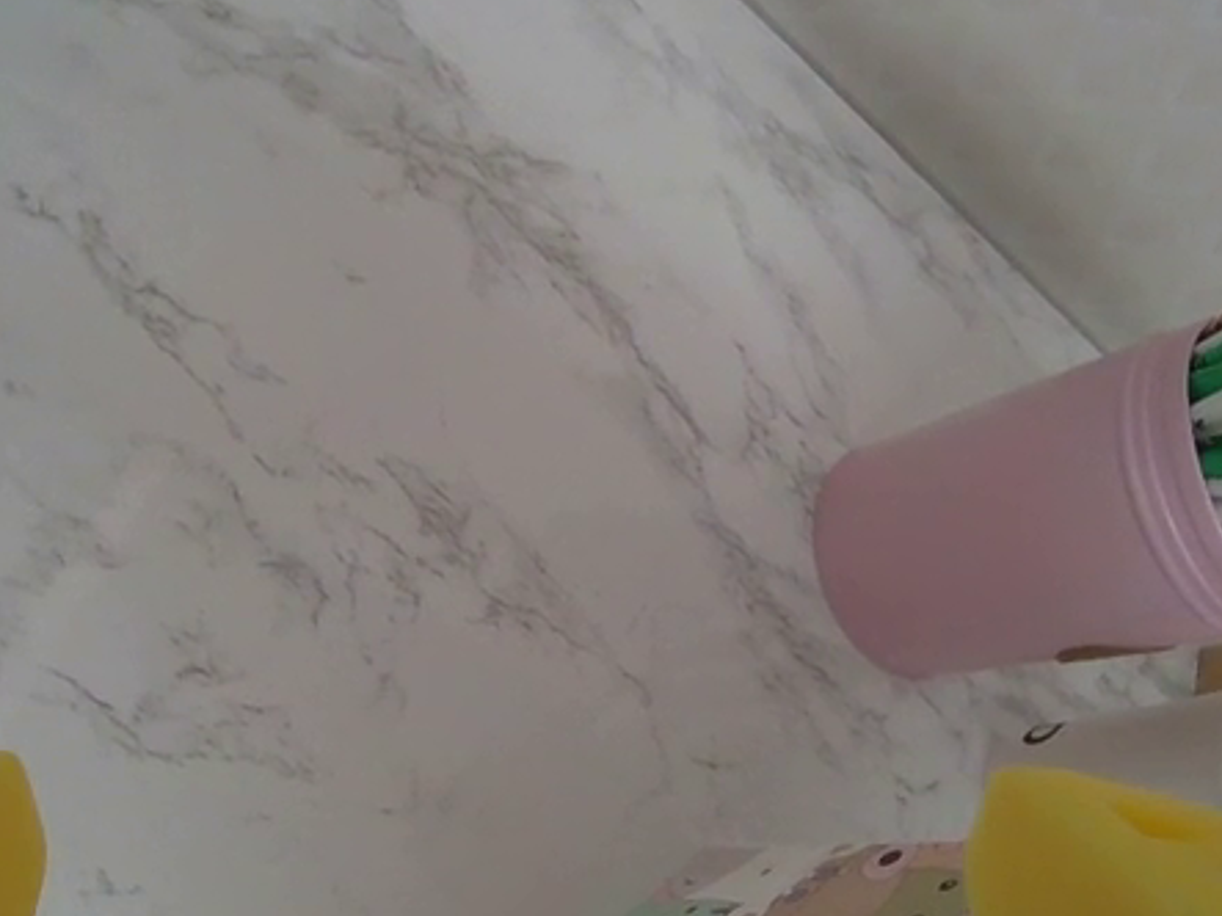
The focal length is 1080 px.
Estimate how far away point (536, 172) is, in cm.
43.5
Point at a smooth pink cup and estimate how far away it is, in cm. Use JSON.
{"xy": [1041, 525], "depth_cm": 37.6}
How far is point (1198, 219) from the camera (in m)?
0.57
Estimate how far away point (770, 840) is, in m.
0.41
